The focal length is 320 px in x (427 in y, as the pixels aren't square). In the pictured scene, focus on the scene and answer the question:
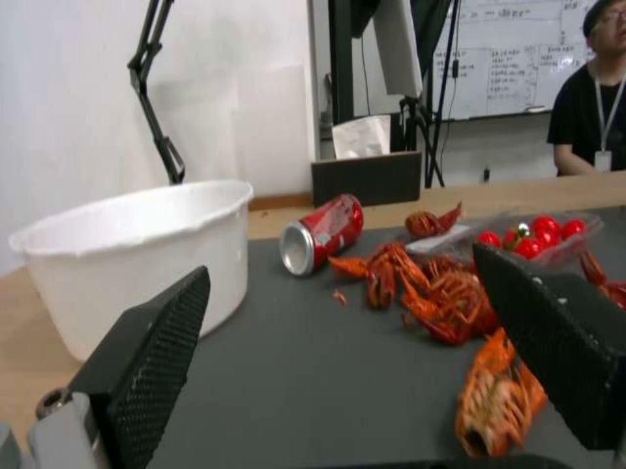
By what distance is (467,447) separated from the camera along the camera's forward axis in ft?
0.56

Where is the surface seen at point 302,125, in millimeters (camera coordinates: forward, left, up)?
(711, 21, 190)

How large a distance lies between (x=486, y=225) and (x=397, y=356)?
282 mm

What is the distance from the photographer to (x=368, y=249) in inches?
18.22

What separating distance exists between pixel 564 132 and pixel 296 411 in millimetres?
2143

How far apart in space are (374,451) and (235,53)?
0.70 meters

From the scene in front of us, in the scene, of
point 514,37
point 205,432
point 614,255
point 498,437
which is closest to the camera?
point 498,437

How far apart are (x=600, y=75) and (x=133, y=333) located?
2.29 m

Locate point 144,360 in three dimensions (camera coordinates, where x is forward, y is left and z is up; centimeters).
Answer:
(8.0, 4.3, -2.3)

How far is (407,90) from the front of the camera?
1.30 metres

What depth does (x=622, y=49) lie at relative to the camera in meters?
1.55

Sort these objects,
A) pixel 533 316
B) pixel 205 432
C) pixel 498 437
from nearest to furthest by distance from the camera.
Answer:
pixel 533 316, pixel 498 437, pixel 205 432

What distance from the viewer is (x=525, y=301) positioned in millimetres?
92

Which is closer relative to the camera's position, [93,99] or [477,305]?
[477,305]

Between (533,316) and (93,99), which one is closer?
(533,316)

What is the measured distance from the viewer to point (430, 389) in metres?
0.23

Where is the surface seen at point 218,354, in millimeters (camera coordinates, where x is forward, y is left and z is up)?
(289, 86, -80)

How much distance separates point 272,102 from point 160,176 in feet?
1.07

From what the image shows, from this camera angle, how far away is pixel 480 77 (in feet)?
7.95

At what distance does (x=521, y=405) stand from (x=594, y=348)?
0.436 feet

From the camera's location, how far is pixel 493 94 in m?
2.44

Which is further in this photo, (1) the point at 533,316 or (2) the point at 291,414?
(2) the point at 291,414

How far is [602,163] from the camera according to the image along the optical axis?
1676mm
